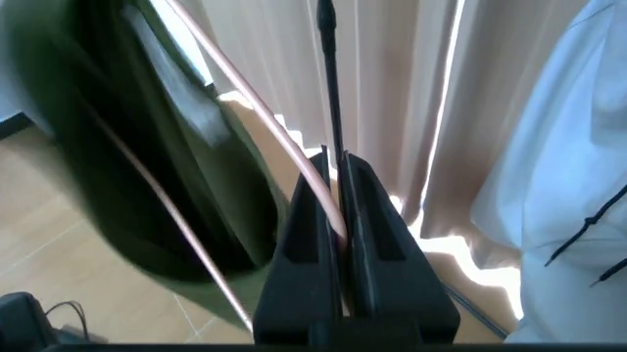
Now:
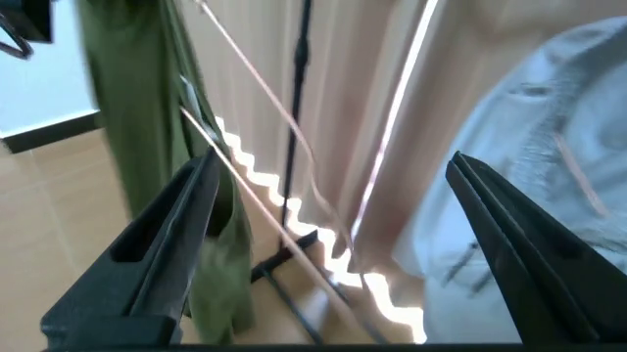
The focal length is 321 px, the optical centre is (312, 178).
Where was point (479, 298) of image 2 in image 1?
[605, 287]
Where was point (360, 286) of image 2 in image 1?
[438, 252]
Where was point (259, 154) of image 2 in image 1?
[306, 130]
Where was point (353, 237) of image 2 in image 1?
[422, 201]
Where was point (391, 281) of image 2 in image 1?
[472, 242]
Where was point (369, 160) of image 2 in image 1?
[431, 117]
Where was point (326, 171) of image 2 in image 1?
[381, 136]
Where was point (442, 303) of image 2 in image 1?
[549, 287]
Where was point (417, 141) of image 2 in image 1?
[485, 85]
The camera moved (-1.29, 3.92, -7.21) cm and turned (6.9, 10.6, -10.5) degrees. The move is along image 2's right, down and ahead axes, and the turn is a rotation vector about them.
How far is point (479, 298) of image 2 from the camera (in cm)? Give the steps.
In image 1: (605, 287)
Lens distortion: small
With the camera's turn undone = (605, 287) rotated by (-6.9, -10.6, 10.5) degrees = (498, 358)
Parallax in y = 358 - 298 = 60 px
Pixels from centre = 358 - 178 = 180 px
Depth = (focal length · move down - pixels from centre · move ahead) / parallax = (321 · 3.92 - 180 · (-7.21)) / 60 = (1258.32 - (-1297.8)) / 60 = 2556.12 / 60 = 42.6 cm
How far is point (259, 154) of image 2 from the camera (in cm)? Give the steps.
In image 1: (306, 130)
Lens distortion: small
With the camera's turn undone = (306, 130) rotated by (-6.9, -10.6, 10.5) degrees = (252, 163)
Parallax in y = 163 - 154 = 9 px, too small to triangulate
Depth ≈ 130.4 cm
